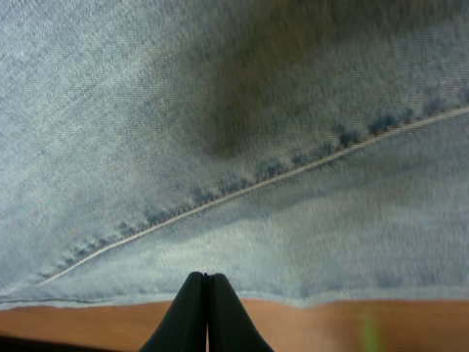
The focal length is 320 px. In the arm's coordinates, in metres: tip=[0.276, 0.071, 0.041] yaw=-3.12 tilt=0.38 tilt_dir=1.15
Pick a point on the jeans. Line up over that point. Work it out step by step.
Jeans: at (269, 142)
Going straight down, the gripper lands at: (227, 175)
Offset right in the picture ≈ 0.014 m
Offset up in the picture ≈ 0.020 m
Picture right, in the arm's axes = (cos(yaw), sin(yaw)) = (cos(-3.12), sin(-3.12)) = (-1.000, -0.022)
Picture up, in the arm's axes = (-sin(yaw), cos(yaw)) = (0.022, -1.000)
Move = offset right · picture right + offset up · picture up = 0.014 · (-1.000, -0.022) + 0.020 · (0.022, -1.000) = (-0.014, -0.020) m
Target = tip + move = (0.276, 0.071) + (-0.014, -0.020) = (0.262, 0.051) m
Distance to move = √((-0.014)² + (-0.020)²) = 0.024 m
Lined up to begin with (within 0.02 m)? 0.024 ≥ 0.02, so no
